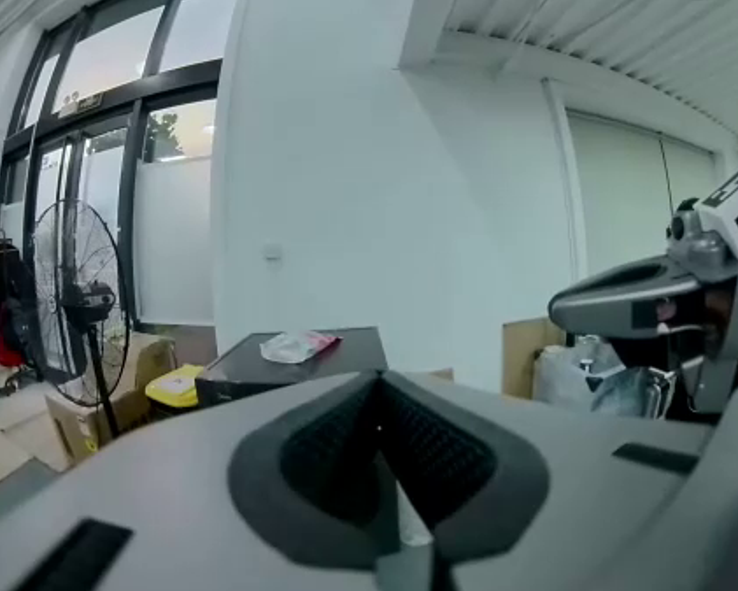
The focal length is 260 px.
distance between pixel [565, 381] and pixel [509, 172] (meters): 1.19
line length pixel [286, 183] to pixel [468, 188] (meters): 1.00
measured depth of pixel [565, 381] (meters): 1.20
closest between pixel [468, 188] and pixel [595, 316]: pixel [595, 316]
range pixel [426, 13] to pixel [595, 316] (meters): 1.42
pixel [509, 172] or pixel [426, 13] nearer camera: pixel [426, 13]
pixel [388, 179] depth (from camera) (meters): 1.29
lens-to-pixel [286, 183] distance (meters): 1.27
